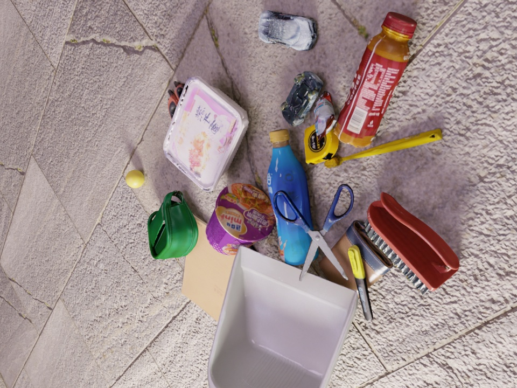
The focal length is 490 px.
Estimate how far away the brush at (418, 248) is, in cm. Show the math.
Edge pixels: (370, 204), (446, 280)
True size across the view ≈ 14.8 cm
Size in the image = sqrt((446 - 370)^2 + (280 - 204)^2) = 107 px
Distance = focal length * true size / size in the image = 490 * 14.8 / 107 = 67.8 cm
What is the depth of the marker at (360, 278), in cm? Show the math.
Edge pixels: (352, 245), (371, 320)
True size across the view ≈ 11.6 cm
Size in the image = sqrt((371 - 352)^2 + (320 - 245)^2) = 77 px
Distance = focal length * true size / size in the image = 490 * 11.6 / 77 = 73.8 cm
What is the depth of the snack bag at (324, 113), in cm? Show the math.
Edge pixels: (326, 91), (318, 142)
True size across the view ≈ 7.3 cm
Size in the image = sqrt((326 - 318)^2 + (142 - 91)^2) = 52 px
Distance = focal length * true size / size in the image = 490 * 7.3 / 52 = 68.8 cm
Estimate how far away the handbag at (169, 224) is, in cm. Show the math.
Edge pixels: (172, 191), (172, 258)
True size across the view ≈ 13.9 cm
Size in the image = 258 - 191 = 67 px
Distance = focal length * true size / size in the image = 490 * 13.9 / 67 = 101.7 cm
